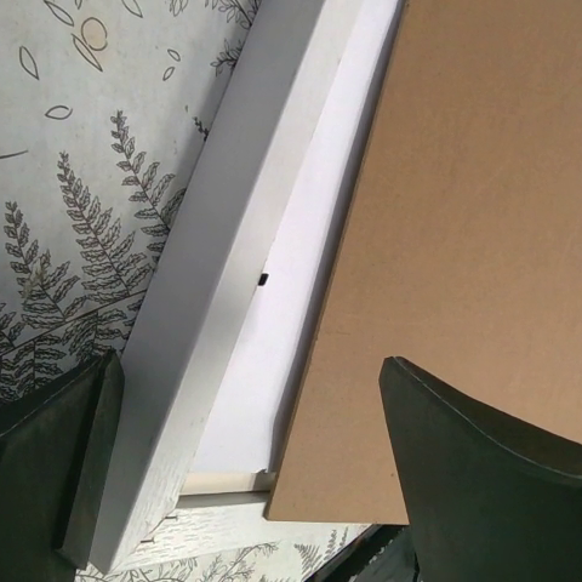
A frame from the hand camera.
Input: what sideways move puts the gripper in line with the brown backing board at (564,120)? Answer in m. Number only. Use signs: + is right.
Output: 0.152
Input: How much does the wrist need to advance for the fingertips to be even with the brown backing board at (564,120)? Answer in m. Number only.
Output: 0.147
